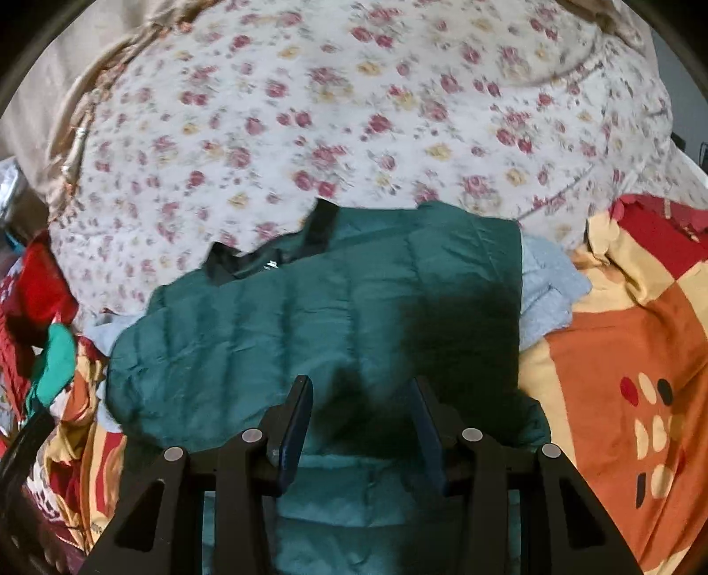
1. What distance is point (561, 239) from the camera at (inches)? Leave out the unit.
11.1
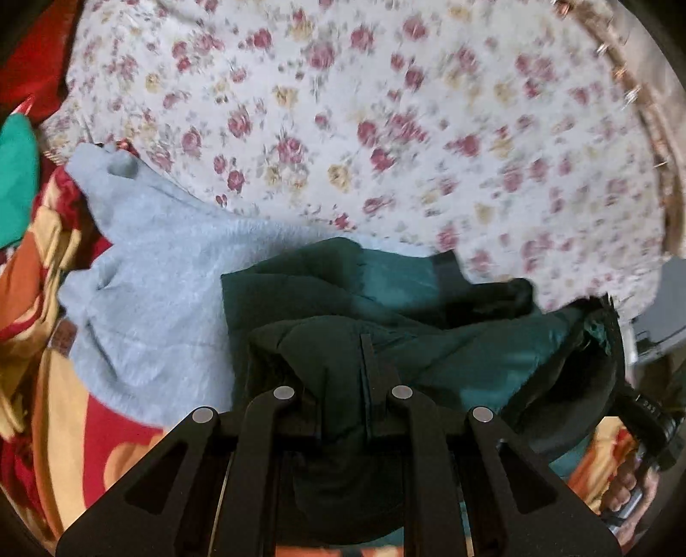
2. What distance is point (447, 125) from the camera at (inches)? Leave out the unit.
8.8
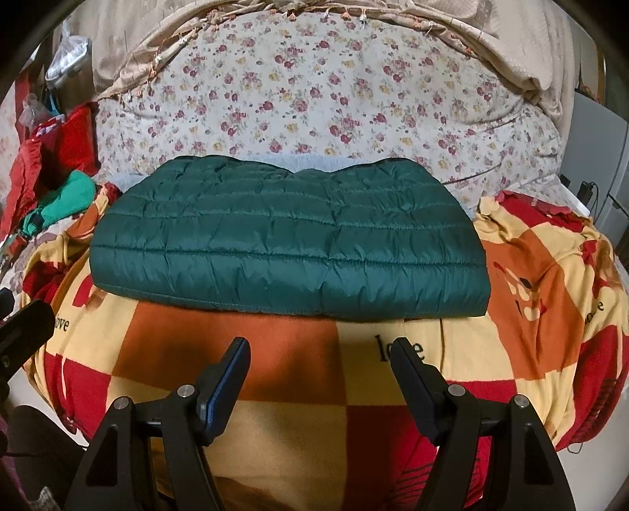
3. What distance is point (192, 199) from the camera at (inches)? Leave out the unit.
9.5
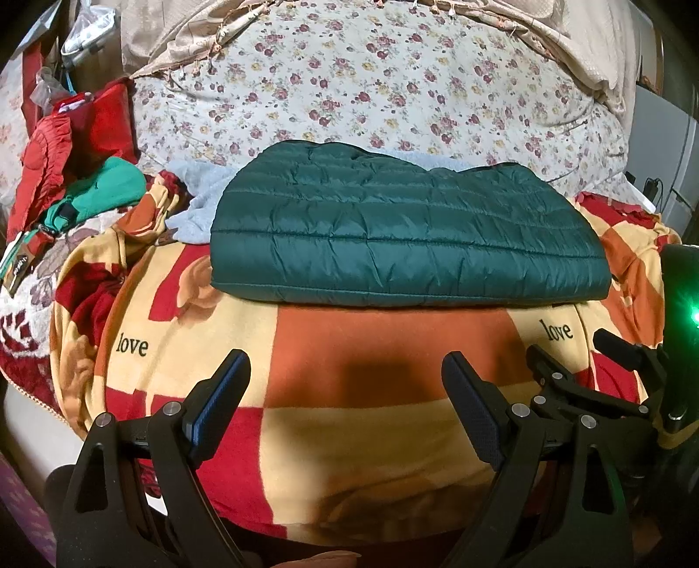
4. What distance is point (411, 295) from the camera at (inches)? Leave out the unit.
8.8
